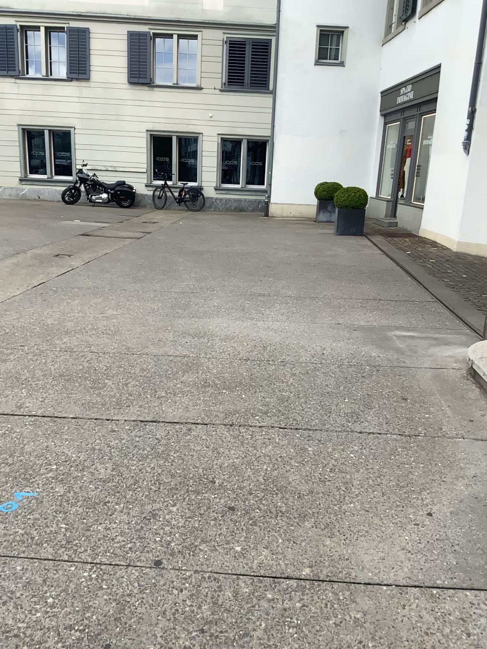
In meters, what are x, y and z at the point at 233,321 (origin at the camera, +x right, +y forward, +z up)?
(-0.08, 4.92, -0.04)

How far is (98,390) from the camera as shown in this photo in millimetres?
3432

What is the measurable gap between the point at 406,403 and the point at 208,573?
1.89 m

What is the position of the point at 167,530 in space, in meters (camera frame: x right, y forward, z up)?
(-0.30, 2.15, -0.84)

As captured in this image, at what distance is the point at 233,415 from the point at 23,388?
4.54 ft

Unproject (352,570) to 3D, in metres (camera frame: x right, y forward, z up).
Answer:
(0.40, 1.95, -0.91)

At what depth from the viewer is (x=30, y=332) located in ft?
14.7

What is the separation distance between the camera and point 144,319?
4.88m

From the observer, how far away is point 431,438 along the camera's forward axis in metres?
2.93

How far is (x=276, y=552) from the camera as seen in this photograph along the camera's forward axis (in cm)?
204

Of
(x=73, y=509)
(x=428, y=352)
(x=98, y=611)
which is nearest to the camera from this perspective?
(x=98, y=611)

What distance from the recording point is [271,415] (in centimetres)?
318

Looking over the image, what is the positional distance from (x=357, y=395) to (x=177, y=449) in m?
1.30

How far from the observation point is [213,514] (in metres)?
2.25

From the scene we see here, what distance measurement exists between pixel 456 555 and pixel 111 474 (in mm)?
1502

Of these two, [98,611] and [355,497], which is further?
[355,497]

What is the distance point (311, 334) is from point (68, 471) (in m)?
2.61

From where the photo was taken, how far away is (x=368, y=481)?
250 centimetres

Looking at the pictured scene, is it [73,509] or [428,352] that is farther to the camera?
[428,352]

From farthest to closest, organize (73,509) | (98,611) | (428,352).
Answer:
1. (428,352)
2. (73,509)
3. (98,611)

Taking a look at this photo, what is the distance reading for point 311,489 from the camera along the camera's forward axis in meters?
2.44

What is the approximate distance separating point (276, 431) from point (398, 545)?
102 centimetres
